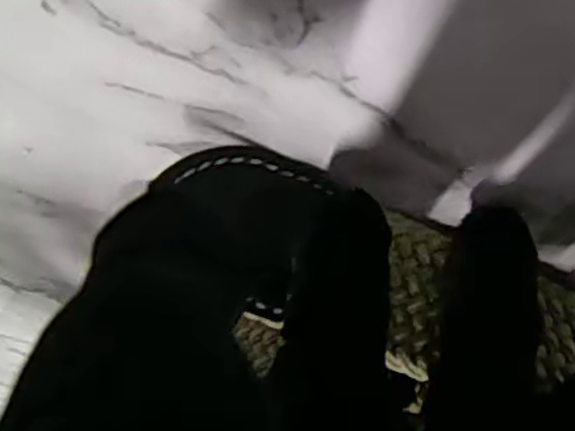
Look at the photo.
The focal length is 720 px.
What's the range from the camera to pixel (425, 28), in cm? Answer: 11.0 cm, roughly.
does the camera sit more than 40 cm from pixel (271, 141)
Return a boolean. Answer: False
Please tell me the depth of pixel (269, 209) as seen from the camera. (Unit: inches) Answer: 6.3 in, roughly.
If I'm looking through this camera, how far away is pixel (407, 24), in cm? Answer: 11.1 cm.
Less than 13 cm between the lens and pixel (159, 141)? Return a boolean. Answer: False
